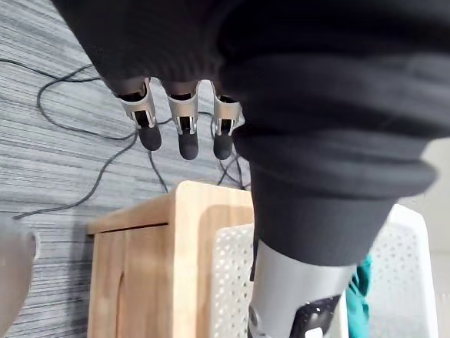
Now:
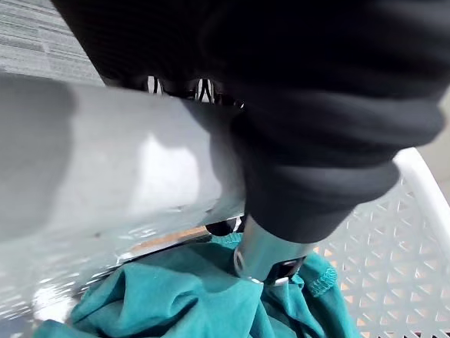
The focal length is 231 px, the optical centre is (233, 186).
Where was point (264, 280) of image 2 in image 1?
on the gripper
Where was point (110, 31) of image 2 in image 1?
on the gripper
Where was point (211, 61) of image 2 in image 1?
on the gripper
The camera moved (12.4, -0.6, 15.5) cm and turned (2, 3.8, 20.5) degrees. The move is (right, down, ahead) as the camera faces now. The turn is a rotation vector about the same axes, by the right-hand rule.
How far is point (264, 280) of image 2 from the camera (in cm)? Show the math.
Match in image 1: it moves with the camera, so can't triangulate
Estimated depth ≈ 9.3 cm
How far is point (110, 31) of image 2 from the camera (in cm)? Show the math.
Match in image 1: it moves with the camera, so can't triangulate
Estimated depth ≈ 6.3 cm
